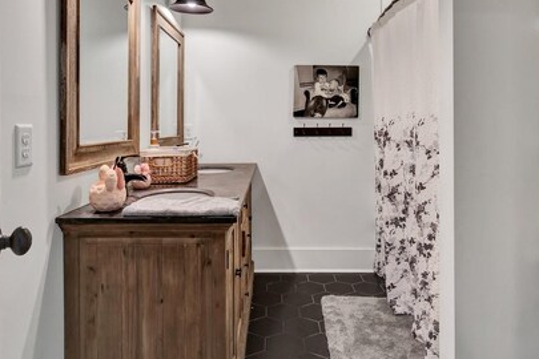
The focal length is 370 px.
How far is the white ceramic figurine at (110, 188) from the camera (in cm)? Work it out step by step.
Edge pixels: (106, 164), (106, 212)
Physical size: about 17.7 cm
Size in the image = 212 - 164 = 48 px
Depth = focal length * physical size / size in the image = 370 * 17.7 / 48 = 136.4 cm
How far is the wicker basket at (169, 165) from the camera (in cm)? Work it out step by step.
Edge pixels: (140, 160), (198, 160)
Physical size: about 31.0 cm
Size in the image = 198 - 140 = 58 px
Depth = focal length * physical size / size in the image = 370 * 31.0 / 58 = 197.8 cm
